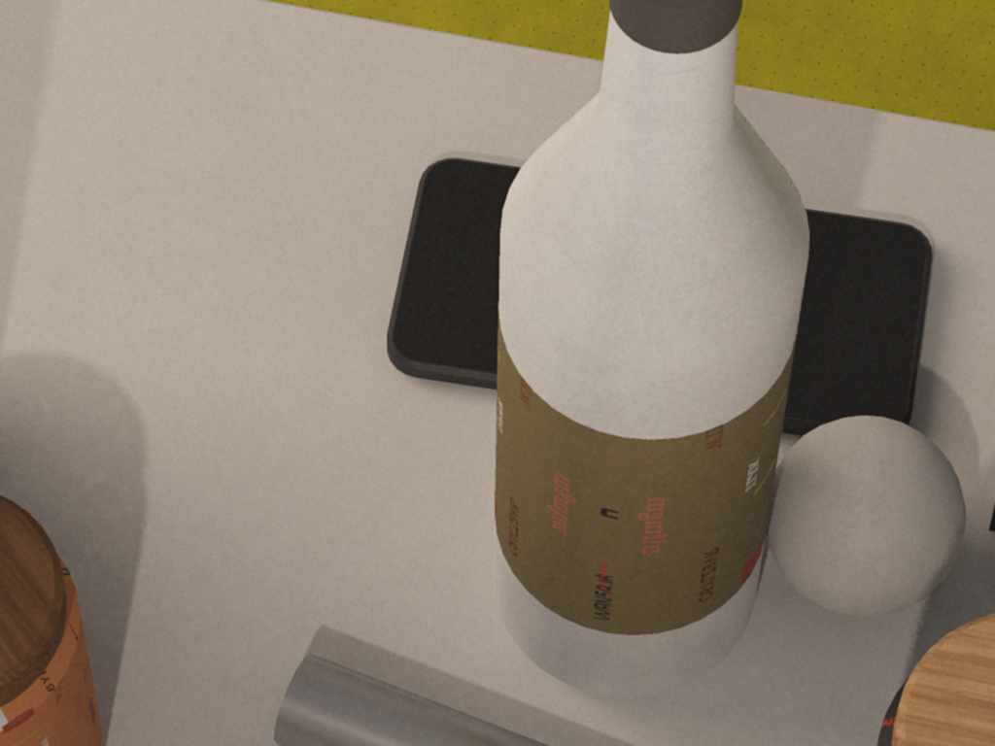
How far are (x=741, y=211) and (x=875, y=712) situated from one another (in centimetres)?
22.7

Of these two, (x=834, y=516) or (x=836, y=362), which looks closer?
(x=834, y=516)

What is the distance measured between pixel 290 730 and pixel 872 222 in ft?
0.801

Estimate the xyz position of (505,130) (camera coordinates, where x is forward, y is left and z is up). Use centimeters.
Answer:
(117.1, -0.3, 7.5)

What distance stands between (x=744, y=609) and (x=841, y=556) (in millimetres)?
36

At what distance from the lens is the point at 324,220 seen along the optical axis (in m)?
1.153

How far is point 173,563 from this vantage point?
3.589 feet

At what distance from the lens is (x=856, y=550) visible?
3.430ft

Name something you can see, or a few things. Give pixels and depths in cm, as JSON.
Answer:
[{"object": "bottle", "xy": [643, 362], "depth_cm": 91.3}]

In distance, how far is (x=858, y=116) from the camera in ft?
3.855

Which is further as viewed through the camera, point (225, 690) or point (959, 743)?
point (225, 690)

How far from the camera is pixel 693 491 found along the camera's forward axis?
97.2 cm

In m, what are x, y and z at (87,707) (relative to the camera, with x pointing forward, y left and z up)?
(1.023, 0.111, -0.090)

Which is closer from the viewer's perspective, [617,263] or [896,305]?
[617,263]

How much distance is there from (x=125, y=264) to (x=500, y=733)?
0.202m

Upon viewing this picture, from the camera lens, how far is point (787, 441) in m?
1.117

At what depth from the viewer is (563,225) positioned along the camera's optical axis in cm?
90.4

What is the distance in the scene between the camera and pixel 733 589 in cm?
104.1
